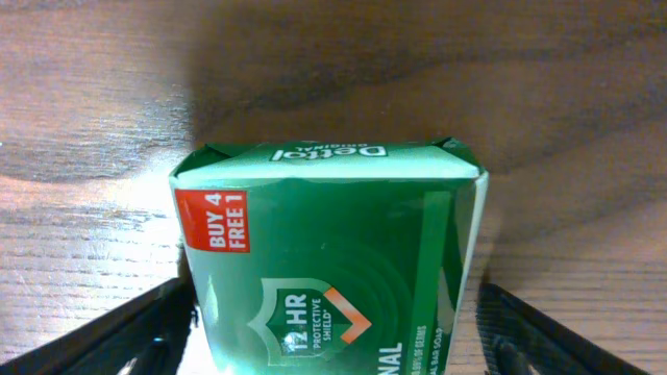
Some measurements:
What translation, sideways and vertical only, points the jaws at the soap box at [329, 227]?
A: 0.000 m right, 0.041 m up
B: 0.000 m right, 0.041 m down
A: 0.000 m right, 0.041 m up
